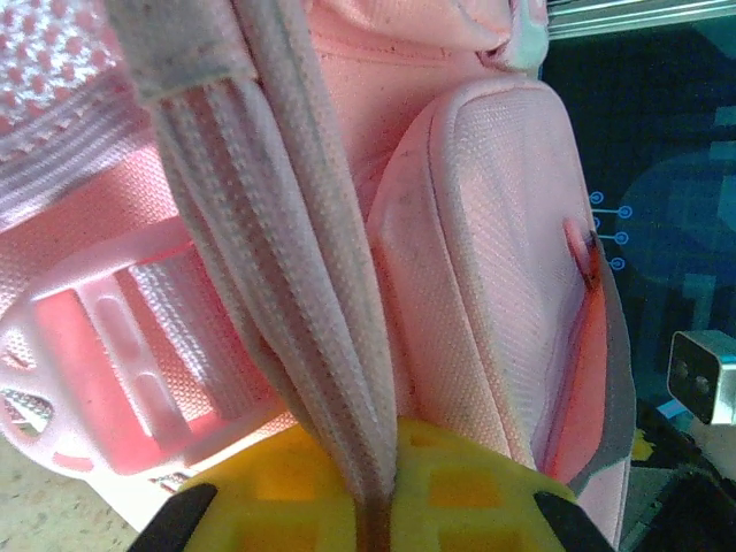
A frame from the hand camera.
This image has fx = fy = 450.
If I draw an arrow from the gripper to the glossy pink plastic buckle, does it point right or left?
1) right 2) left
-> 2)
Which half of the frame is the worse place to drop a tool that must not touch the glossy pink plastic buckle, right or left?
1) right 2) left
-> 2)
